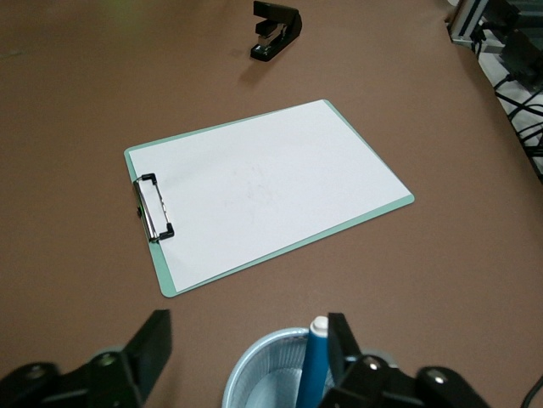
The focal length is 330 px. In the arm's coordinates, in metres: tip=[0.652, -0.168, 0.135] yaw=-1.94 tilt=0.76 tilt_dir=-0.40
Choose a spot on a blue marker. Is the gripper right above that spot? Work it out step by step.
Blue marker: pixel (316, 361)
Spot straight below the gripper: (253, 346)
Offset right in the picture ≈ 0.038 m
Offset up in the picture ≈ -0.009 m
Picture right, in the arm's axes = (cos(yaw), sin(yaw)) = (cos(-1.94), sin(-1.94)) = (-0.361, -0.933)
Picture up, in the arm's axes = (-sin(yaw), cos(yaw)) = (0.933, -0.361)
Move = offset right × picture right + offset up × picture up = 0.038 × (-0.361, -0.933) + (-0.009) × (0.933, -0.361) = (-0.022, -0.032) m
Goal = tip + move = (0.652, -0.168) + (-0.022, -0.032) = (0.630, -0.200) m
Distance to move = √((-0.022)² + (-0.032)²) = 0.039 m
Lined up (within 0.02 m)? 0.039 ≥ 0.02, so no
